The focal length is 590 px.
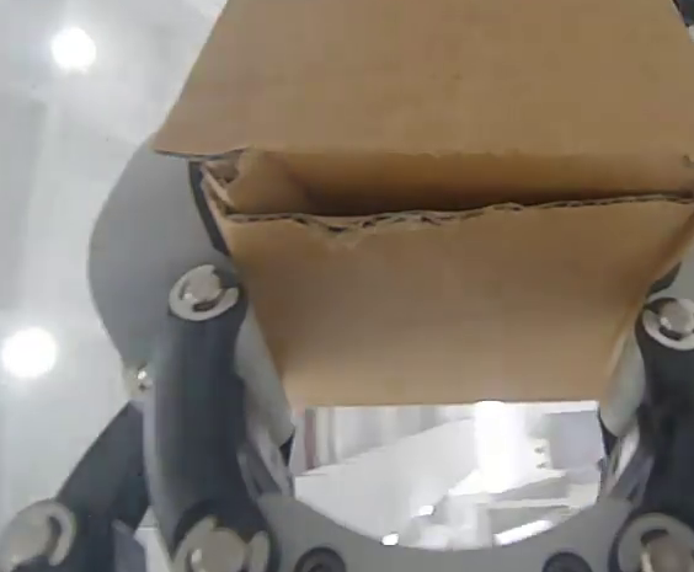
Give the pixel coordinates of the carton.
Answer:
(444, 67)

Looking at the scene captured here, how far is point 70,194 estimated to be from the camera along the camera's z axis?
23.155 ft

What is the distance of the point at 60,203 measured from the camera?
22.818ft

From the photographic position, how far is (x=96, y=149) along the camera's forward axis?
7406 millimetres

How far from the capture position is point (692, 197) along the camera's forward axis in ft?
0.255

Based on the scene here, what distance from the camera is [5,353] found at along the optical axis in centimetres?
626.4

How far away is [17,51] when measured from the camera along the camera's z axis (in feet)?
21.739

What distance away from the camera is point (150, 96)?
8.164m
